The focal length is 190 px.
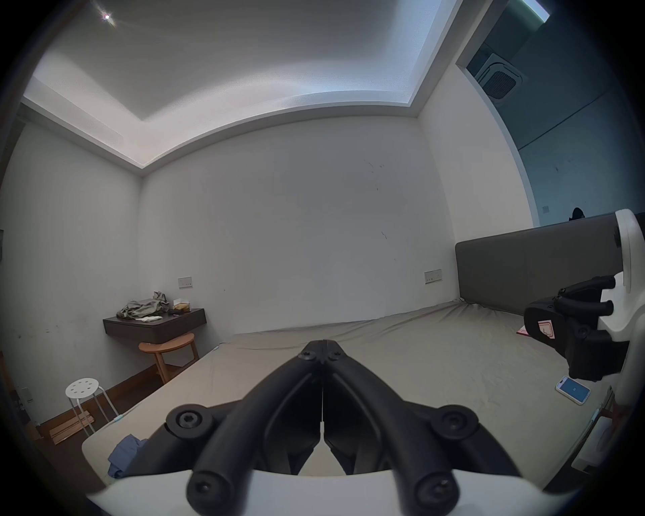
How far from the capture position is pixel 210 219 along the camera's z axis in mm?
1491

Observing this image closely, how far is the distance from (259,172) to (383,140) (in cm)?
116.4

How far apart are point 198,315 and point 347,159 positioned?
73.18 inches

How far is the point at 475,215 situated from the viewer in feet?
3.715

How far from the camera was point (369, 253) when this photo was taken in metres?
1.460

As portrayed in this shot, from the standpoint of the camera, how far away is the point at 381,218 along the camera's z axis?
1468mm

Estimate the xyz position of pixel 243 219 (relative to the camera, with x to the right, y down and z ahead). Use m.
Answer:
(-0.666, -0.331, 1.487)

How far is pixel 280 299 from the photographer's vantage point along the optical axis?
57.49 inches

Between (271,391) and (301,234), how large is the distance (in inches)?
56.70

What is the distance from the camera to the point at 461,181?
1.201 meters

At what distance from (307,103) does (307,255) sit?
4.726 feet

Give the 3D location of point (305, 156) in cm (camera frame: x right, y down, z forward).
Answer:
(-14.6, -88.6, 149.7)

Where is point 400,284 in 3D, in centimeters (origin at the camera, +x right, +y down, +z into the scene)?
(62.2, 20.6, 144.5)

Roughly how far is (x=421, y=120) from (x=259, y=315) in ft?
7.958

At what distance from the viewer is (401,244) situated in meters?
1.457

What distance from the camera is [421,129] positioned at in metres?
1.492

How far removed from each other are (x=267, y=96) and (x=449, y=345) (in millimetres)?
2442

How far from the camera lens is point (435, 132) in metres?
1.314
